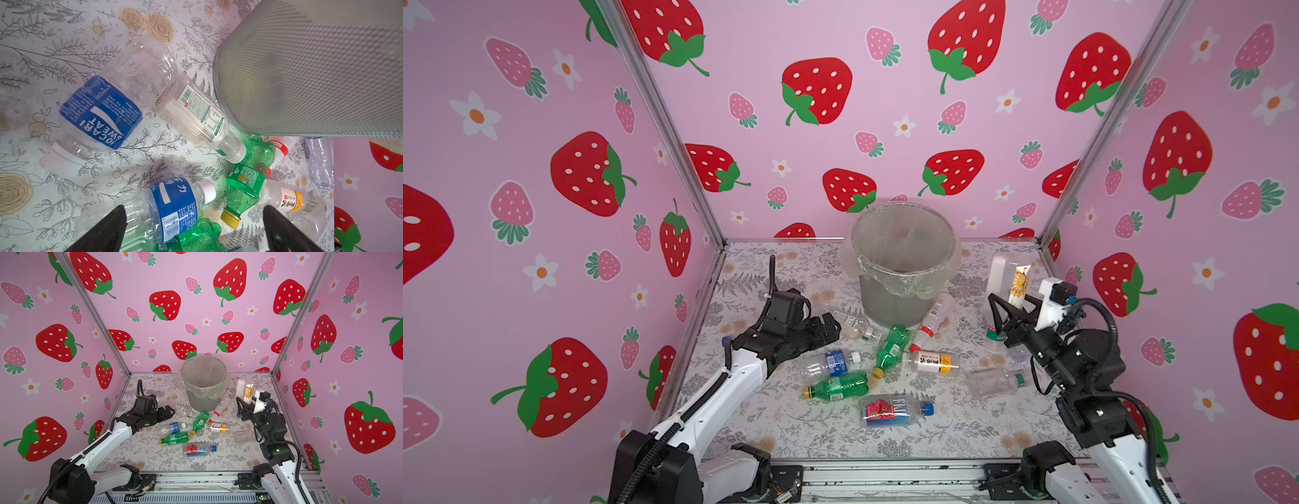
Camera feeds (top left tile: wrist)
the blue-label bottle at x=172, y=207 offset from the jaw tips along pointing direction: 4.8 cm
the blue-label bottle at x=172, y=207 left or right of hand: left
